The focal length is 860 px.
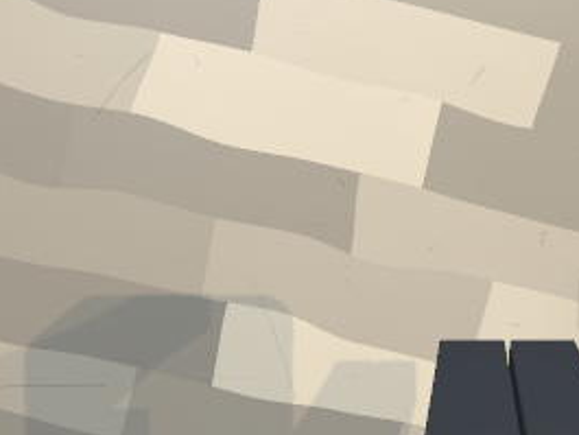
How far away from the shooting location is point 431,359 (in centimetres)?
27.9

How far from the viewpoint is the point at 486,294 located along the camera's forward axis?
270 mm

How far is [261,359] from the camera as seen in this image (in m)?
0.287

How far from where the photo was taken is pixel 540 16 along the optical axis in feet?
0.792

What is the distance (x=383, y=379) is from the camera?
28.3cm
